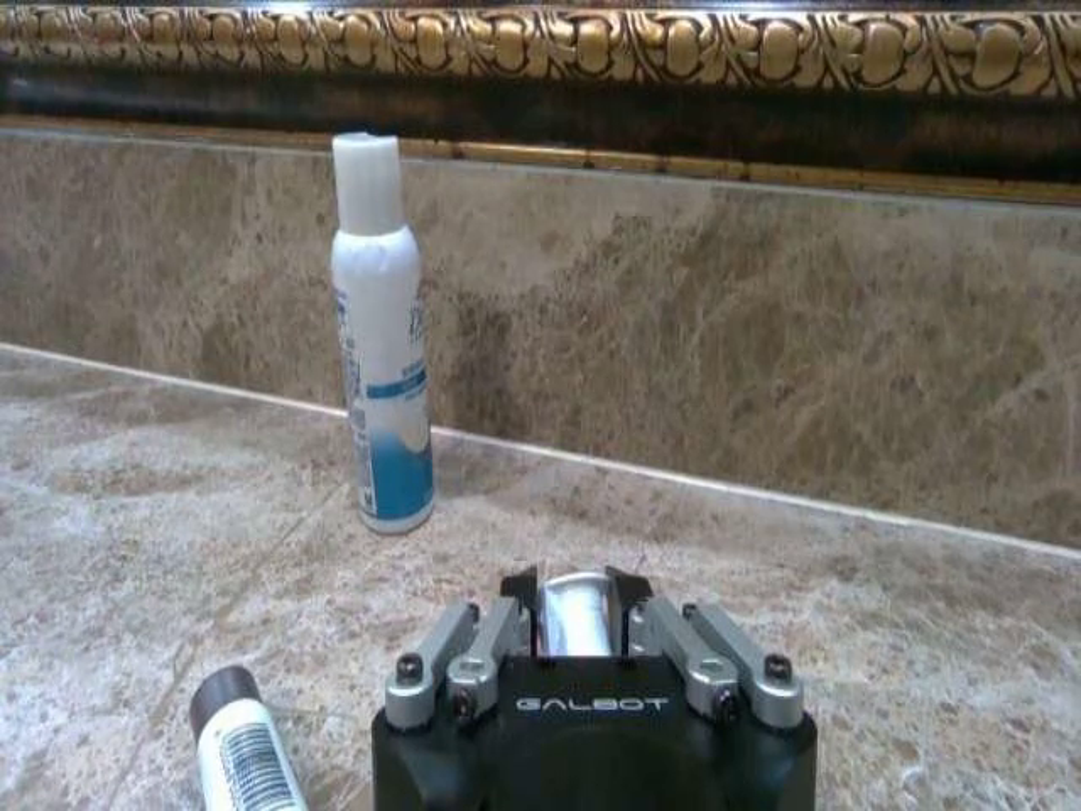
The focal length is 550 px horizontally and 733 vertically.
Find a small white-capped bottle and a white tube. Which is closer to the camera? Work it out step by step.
Small white-capped bottle: at (382, 337), depth ~ 24.1 cm
White tube: at (242, 752), depth ~ 16.6 cm
Depths: 16.6 < 24.1
Answer: white tube
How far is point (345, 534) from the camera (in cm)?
27.6
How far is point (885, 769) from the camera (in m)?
0.190
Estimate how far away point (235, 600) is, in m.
0.243
